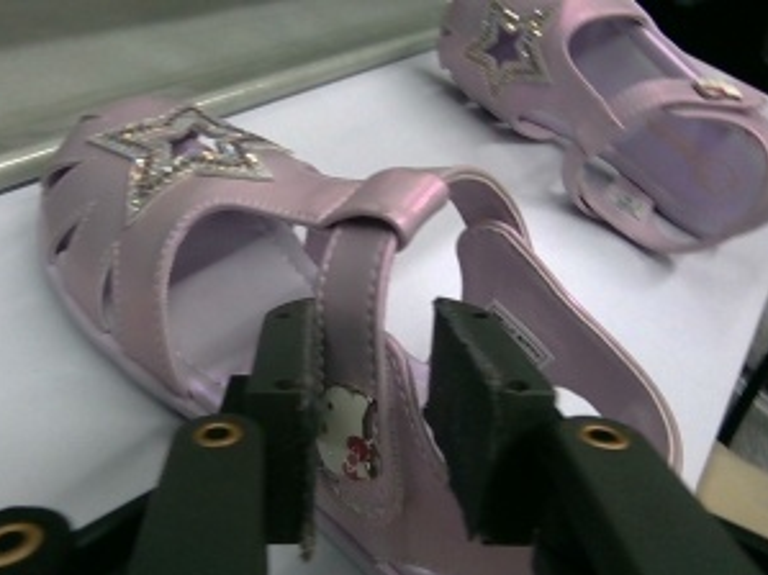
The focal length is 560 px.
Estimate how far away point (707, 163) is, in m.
0.222
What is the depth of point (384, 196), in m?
0.091
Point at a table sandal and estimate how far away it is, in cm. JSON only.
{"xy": [679, 170], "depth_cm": 23.0}
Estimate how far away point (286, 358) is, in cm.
8.2
